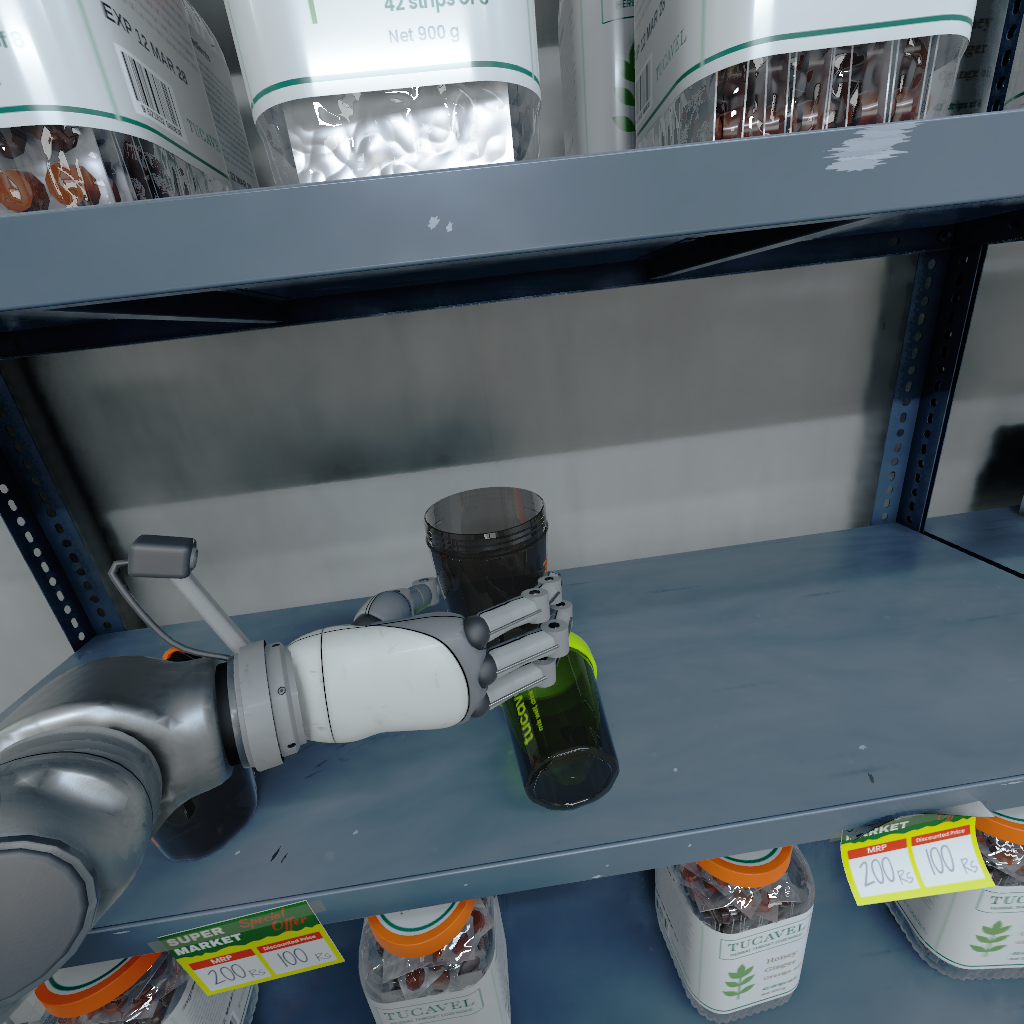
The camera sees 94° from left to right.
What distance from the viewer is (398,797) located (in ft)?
1.262

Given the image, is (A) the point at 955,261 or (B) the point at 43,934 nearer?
(B) the point at 43,934

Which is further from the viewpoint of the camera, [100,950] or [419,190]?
[100,950]

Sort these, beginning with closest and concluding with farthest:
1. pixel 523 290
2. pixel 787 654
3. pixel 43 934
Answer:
pixel 43 934 → pixel 787 654 → pixel 523 290

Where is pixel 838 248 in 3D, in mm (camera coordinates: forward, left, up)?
(578, -397, 320)

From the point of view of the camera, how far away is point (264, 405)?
64.8cm

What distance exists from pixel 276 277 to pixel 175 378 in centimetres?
56.3

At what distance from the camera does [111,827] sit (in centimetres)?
16.4

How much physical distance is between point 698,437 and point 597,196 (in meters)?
0.584

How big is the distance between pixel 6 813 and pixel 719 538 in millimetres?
811

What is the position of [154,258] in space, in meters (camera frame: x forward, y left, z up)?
(0.185, 0.139, 0.098)

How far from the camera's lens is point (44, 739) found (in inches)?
7.03

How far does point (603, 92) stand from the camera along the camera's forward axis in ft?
1.200

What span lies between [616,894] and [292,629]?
0.582 meters

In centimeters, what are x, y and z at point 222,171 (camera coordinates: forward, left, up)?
(28.6, 17.4, 20.4)

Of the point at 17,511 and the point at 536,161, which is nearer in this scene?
the point at 536,161

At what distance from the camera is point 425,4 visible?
7.51 inches

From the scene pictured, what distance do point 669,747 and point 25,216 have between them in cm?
49.2

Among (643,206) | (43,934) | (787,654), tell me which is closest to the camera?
(43,934)

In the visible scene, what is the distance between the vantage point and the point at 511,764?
0.402 meters

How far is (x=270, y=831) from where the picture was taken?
36.9cm

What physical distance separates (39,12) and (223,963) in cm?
53.8

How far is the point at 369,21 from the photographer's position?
19.1cm
